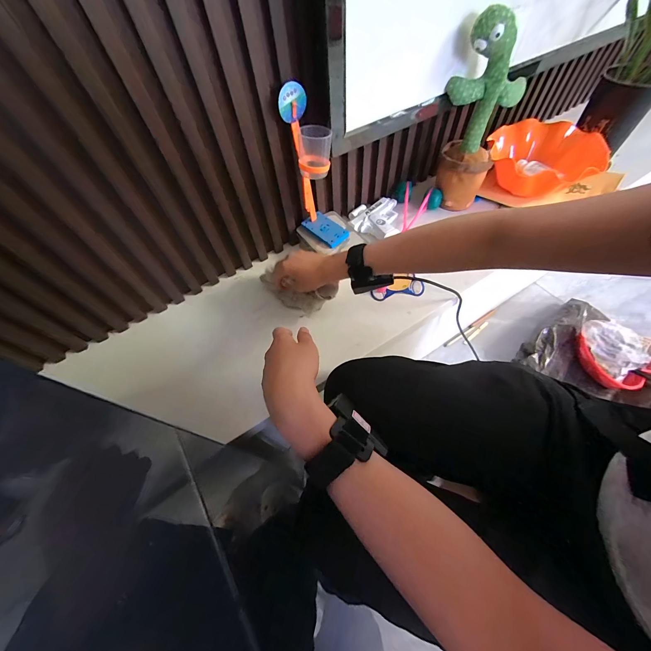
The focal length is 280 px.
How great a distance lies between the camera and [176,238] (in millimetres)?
507

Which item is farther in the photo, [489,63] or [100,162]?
[489,63]

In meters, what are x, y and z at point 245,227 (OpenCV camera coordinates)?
(-0.162, -0.198, 0.564)

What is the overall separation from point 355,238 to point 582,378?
72.5 centimetres

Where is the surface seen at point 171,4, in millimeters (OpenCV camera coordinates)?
(-171, -356, 309)

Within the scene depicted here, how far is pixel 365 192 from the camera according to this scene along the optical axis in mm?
679

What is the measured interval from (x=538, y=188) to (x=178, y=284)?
0.797 m

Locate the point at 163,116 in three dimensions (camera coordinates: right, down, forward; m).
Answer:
(-0.213, -0.274, 0.366)

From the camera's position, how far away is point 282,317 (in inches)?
22.01

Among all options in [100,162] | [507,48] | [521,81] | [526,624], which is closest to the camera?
[526,624]

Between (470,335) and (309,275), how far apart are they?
0.626 m

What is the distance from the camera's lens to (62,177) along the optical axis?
364 millimetres

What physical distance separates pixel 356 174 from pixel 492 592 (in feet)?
2.238

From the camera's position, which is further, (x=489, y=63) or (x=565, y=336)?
(x=565, y=336)

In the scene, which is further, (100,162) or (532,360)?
(532,360)

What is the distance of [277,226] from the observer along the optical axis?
0.590m

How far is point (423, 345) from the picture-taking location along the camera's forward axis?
2.794ft

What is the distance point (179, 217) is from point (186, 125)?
0.478 feet

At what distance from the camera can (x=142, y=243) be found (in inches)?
18.75

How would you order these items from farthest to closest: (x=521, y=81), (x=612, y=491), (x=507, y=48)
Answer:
1. (x=521, y=81)
2. (x=507, y=48)
3. (x=612, y=491)

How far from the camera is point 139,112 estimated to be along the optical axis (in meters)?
0.352

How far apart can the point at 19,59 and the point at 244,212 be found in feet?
0.982

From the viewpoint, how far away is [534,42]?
25.09 inches
